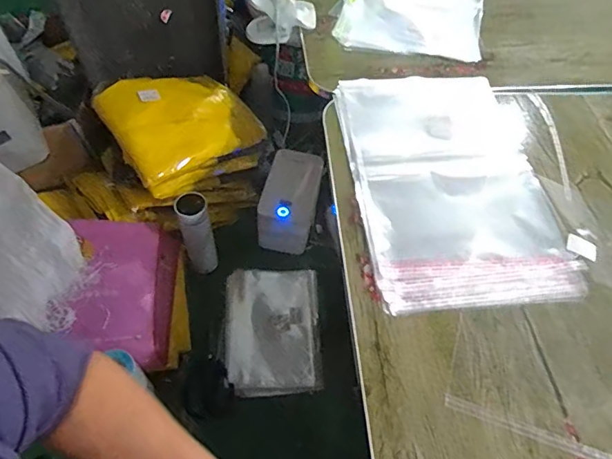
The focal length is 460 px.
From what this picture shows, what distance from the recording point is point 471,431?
0.487 metres

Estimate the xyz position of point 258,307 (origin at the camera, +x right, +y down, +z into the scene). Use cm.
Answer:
(-10.4, 17.2, 102.0)

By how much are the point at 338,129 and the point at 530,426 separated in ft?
1.567

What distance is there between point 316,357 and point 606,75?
0.777m

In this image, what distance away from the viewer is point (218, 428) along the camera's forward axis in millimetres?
887

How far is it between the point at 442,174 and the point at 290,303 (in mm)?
486

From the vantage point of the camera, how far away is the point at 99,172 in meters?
1.061

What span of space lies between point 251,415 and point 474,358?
525mm

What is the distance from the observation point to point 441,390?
20.06 inches

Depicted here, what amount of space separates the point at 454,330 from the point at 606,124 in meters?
0.498

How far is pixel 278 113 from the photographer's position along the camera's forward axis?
49.97 inches

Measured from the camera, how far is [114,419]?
0.372 meters

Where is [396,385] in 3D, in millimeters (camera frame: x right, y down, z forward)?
(99, 171, 510)

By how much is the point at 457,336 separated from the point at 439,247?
0.125 m

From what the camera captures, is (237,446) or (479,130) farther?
(237,446)

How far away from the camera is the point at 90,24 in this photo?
1.002 metres

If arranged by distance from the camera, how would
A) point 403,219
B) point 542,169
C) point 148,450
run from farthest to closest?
point 542,169
point 403,219
point 148,450

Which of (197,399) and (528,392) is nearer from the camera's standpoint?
(528,392)

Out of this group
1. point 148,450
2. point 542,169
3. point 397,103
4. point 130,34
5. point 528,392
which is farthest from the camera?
point 130,34

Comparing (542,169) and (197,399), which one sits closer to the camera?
(542,169)

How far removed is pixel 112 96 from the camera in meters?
0.896

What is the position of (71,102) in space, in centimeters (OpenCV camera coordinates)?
(-57.2, -30.9, 113.2)

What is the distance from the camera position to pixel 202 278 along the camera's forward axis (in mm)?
1035
